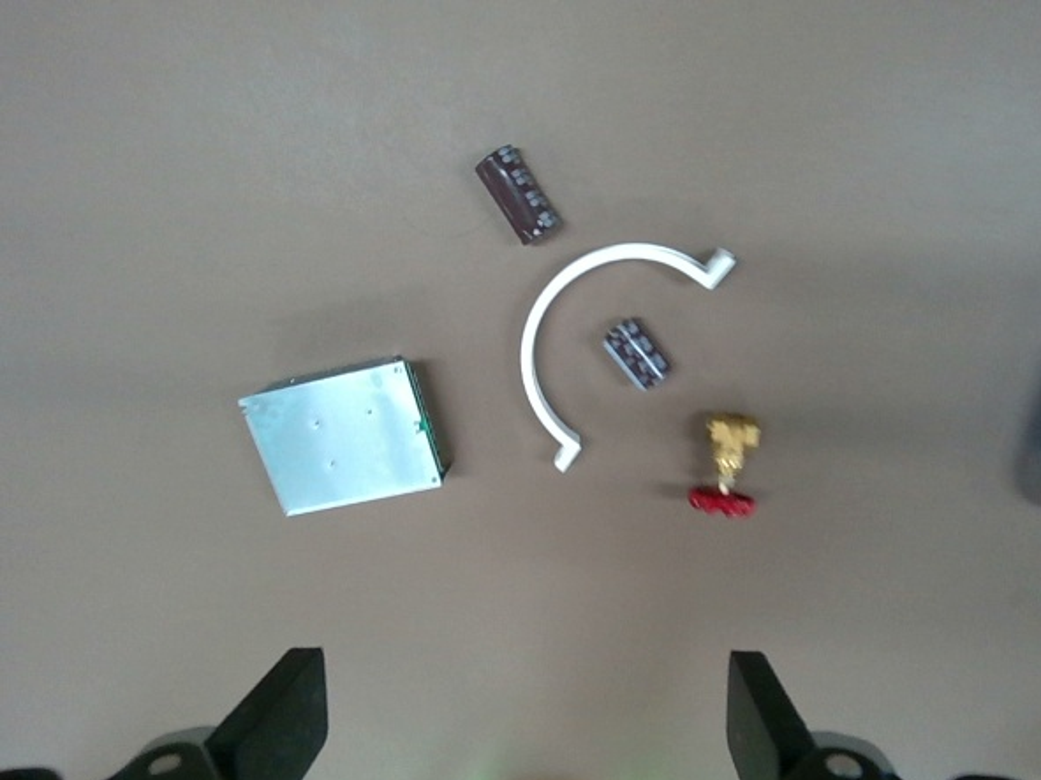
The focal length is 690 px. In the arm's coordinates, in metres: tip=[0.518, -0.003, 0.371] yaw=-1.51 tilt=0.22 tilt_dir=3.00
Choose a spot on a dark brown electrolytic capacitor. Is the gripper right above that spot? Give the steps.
Dark brown electrolytic capacitor: at (502, 171)
Going straight down, the gripper lands at: (576, 365)
Offset right in the picture ≈ -0.046 m
Offset up in the picture ≈ 0.138 m
Picture right, in the arm's axes = (cos(yaw), sin(yaw)) = (cos(-1.51), sin(-1.51)) = (0.061, -0.998)
Picture up, in the arm's axes = (-sin(yaw), cos(yaw)) = (0.998, 0.061)
Move = offset right · picture right + offset up · picture up = -0.046 · (0.061, -0.998) + 0.138 · (0.998, 0.061) = (0.135, 0.054) m
New position = tip + move = (0.518, -0.003) + (0.135, 0.054) = (0.653, 0.051) m
Length of the move = √(0.135² + 0.054²) = 0.145 m
Lined up (within 0.02 m)? 0.145 ≥ 0.02, so no
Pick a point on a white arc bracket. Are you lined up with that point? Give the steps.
White arc bracket: at (710, 273)
Going straight down, the gripper lands at: (576, 365)
Offset right in the picture ≈ 0.094 m
Offset up in the picture ≈ 0.068 m
Picture right, in the arm's axes = (cos(yaw), sin(yaw)) = (cos(-1.51), sin(-1.51)) = (0.061, -0.998)
Picture up, in the arm's axes = (-sin(yaw), cos(yaw)) = (0.998, 0.061)
Move = offset right · picture right + offset up · picture up = 0.094 · (0.061, -0.998) + 0.068 · (0.998, 0.061) = (0.074, -0.090) m
New position = tip + move = (0.518, -0.003) + (0.074, -0.090) = (0.592, -0.093) m
Length of the move = √(0.074² + (-0.090)²) = 0.117 m
Lined up (within 0.02 m)? 0.117 ≥ 0.02, so no
